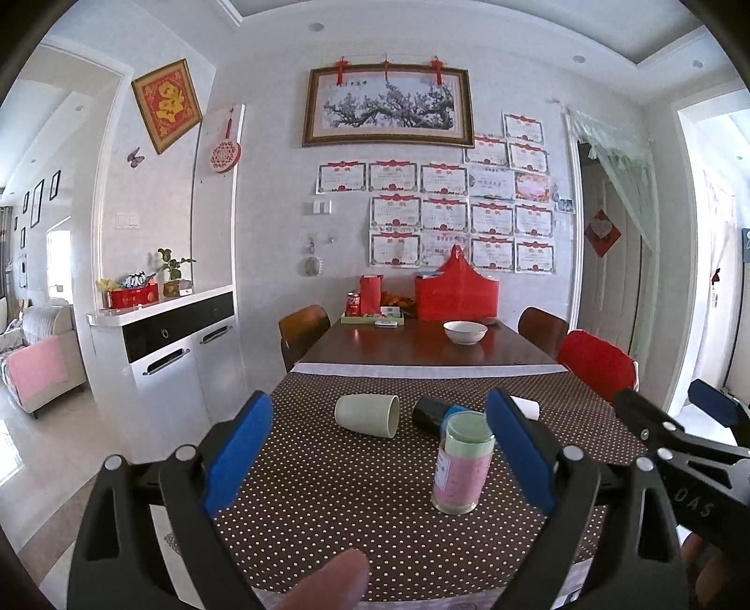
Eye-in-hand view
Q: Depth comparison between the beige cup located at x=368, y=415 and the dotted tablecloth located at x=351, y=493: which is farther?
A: The beige cup.
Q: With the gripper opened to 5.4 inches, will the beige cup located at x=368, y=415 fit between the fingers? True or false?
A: True.
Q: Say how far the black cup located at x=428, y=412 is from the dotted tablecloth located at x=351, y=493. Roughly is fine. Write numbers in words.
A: Eight inches.
